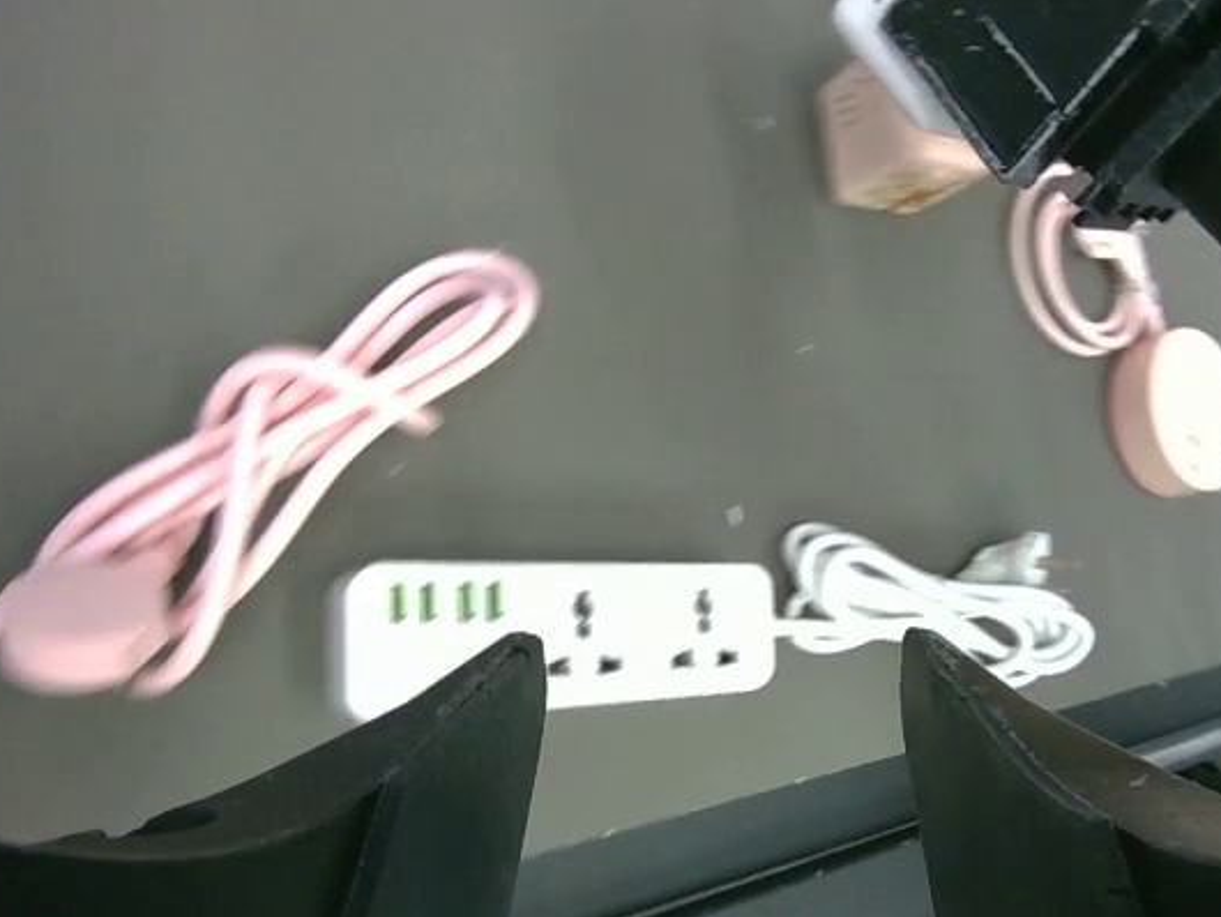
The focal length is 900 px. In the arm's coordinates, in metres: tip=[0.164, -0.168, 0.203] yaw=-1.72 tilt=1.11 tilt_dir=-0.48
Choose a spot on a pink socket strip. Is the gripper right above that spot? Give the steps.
Pink socket strip: pixel (86, 620)
Where the gripper would land: (418, 659)
Error right in the image: about -0.095 m
Error up in the image: about 0.009 m
Image right, in the arm's axes = (cos(yaw), sin(yaw)) = (cos(-1.72), sin(-1.72)) = (-0.149, -0.989)
Image up, in the arm's axes = (-sin(yaw), cos(yaw)) = (0.989, -0.149)
Move = error right * image right + error up * image up = -0.095 * (-0.149, -0.989) + 0.009 * (0.989, -0.149) = (0.023, 0.093) m
Goal = tip + move = (0.164, -0.168) + (0.023, 0.093) = (0.187, -0.075) m
Length of the move = sqrt(0.023^2 + 0.093^2) = 0.096 m
Lined up (within 0.02 m)? 0.096 >= 0.02, so no
